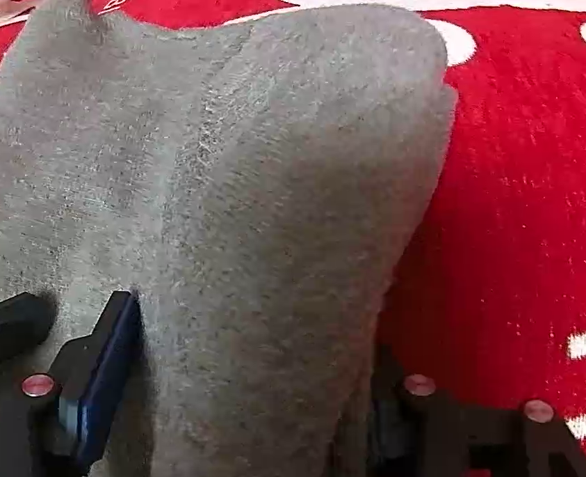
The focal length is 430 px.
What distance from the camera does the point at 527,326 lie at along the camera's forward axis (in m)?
0.133

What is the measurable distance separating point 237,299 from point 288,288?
0.036 feet

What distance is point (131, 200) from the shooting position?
0.135 meters

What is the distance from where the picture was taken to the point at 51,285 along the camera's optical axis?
129 mm

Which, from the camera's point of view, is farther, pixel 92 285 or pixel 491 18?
pixel 491 18

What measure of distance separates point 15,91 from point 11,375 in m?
0.119

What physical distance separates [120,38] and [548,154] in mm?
203

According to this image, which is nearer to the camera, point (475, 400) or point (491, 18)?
point (475, 400)

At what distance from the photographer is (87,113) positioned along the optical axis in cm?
15.1

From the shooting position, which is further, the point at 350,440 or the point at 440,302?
the point at 440,302

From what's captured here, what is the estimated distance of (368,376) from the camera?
0.084 metres

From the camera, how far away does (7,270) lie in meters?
0.129

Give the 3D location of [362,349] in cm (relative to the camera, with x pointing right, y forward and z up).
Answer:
(1.5, 8.5, -2.3)

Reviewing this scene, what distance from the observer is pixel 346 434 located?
3.05 inches

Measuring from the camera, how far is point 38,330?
119 mm

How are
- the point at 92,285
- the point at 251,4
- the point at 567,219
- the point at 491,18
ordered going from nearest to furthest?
the point at 92,285, the point at 567,219, the point at 491,18, the point at 251,4

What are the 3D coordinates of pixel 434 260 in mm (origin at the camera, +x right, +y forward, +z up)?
(52, 151, -9)

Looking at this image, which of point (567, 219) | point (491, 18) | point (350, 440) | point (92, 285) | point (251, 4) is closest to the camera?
point (350, 440)

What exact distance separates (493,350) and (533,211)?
0.190 feet

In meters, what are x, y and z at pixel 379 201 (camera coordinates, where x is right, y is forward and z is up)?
(0.019, 0.094, 0.008)

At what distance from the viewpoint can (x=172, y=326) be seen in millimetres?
91

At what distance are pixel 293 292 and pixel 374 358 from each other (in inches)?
0.94

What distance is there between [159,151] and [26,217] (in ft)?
0.189
